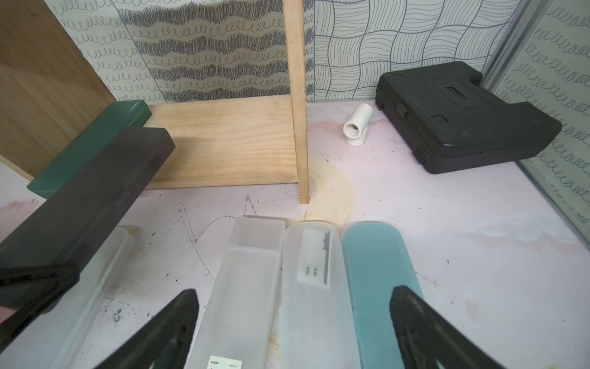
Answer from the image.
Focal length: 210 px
How far forward along the gripper's pointing direction does the blue case @ (378,262) sit relative to the gripper's fingertips? Round it.
~12 centimetres
fingers to the label @ (314,258) how far
Round it.
~17 centimetres
Tool tip moves 2.8 centimetres along its heading. Still short of the labelled frosted case @ (318,337) afterwards? Reply YES or NO.
YES
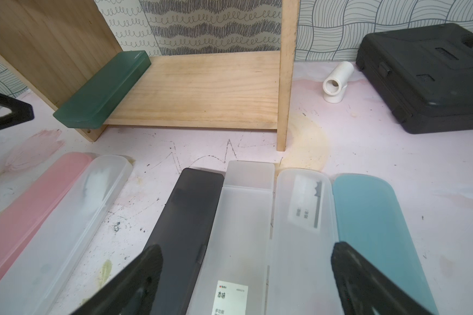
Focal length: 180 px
How far forward along the gripper's pointing direction does the labelled frosted case @ (302,291) sit relative to the gripper's fingertips? Round it.
~4 centimetres
fingers to the label @ (230,298) how far
Round it.
~12 centimetres
